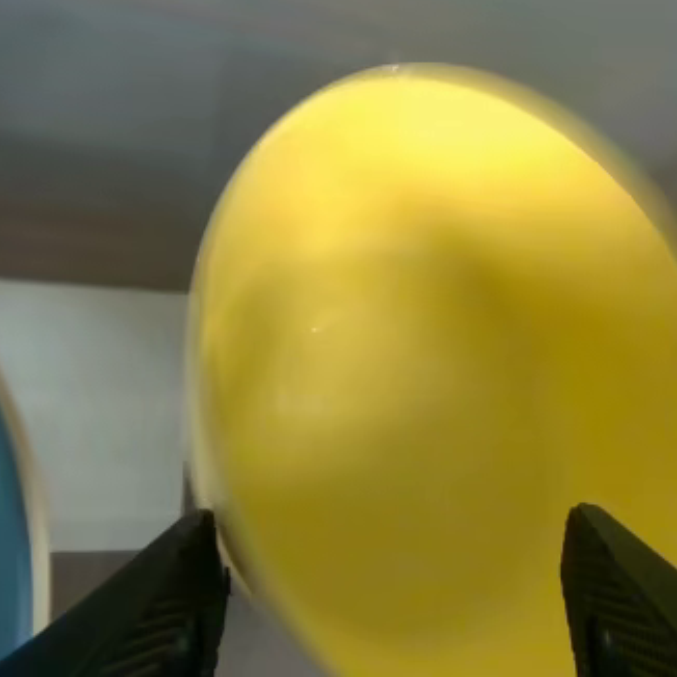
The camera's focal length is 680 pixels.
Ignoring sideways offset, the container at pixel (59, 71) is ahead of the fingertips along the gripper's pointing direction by 0.143 meters.
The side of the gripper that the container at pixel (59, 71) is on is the left.
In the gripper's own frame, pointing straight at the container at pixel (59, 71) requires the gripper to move up.
